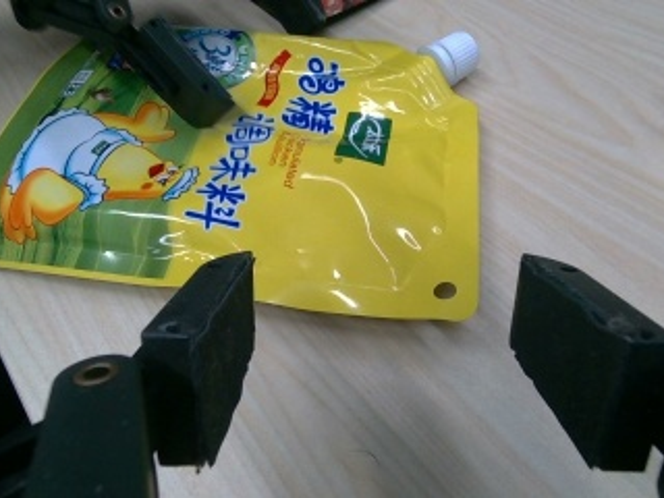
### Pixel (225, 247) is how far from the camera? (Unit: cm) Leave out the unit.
16

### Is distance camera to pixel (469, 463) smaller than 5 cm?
no

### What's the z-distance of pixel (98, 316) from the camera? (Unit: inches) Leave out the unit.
7

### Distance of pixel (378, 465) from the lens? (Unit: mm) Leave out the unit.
132

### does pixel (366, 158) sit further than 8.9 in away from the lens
no

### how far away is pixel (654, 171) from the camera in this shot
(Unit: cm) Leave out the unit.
18

